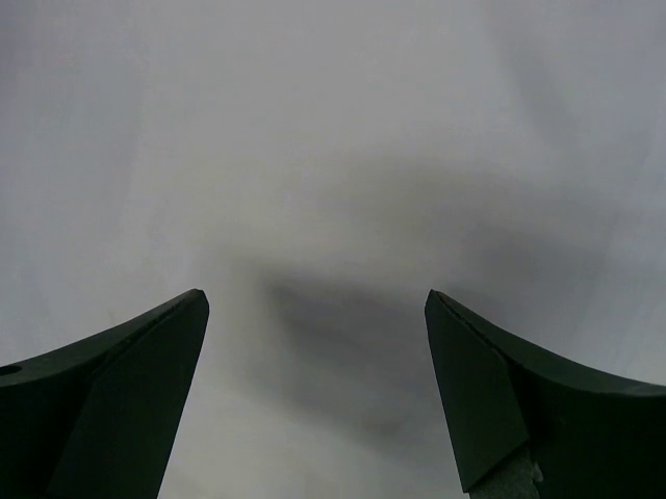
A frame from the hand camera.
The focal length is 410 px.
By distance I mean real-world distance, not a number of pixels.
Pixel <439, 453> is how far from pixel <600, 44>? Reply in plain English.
About 18.3cm, straight-line.
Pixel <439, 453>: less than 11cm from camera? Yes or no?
no
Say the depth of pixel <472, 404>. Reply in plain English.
Close to 10.1cm.
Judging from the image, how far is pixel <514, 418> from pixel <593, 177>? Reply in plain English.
Just about 11.2cm.
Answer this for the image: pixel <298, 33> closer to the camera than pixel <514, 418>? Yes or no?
no
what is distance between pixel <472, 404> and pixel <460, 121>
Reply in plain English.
Straight line: 10.6cm.
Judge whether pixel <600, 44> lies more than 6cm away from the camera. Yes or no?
yes
